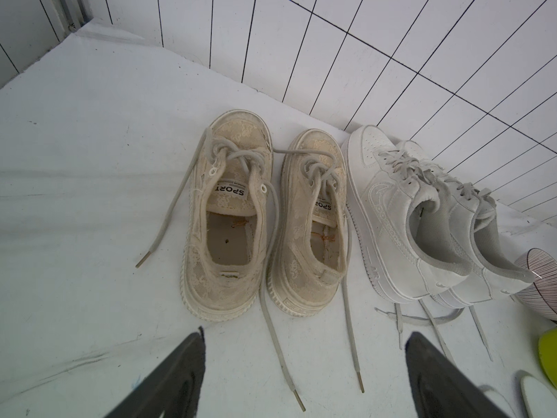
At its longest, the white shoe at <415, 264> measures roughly 26.3 cm.
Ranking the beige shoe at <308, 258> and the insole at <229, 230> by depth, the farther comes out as the insole.
